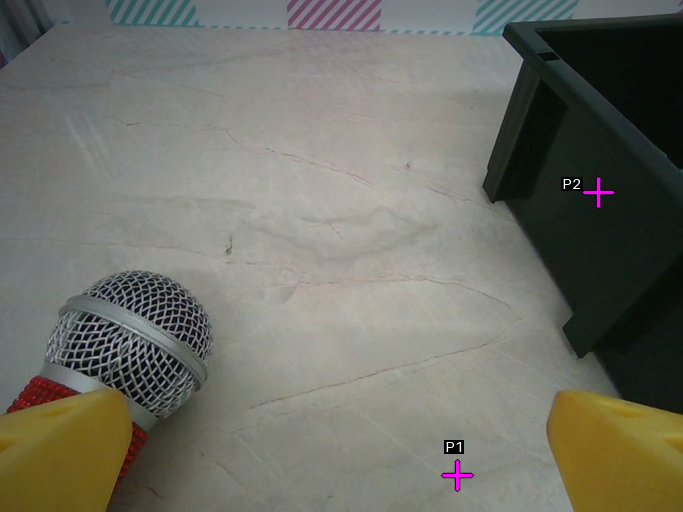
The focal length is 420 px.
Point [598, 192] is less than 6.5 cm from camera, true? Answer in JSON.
{"result": false}

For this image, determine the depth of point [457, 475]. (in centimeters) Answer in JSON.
{"result_cm": 14.1}

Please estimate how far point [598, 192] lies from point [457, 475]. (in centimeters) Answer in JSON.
{"result_cm": 11.6}

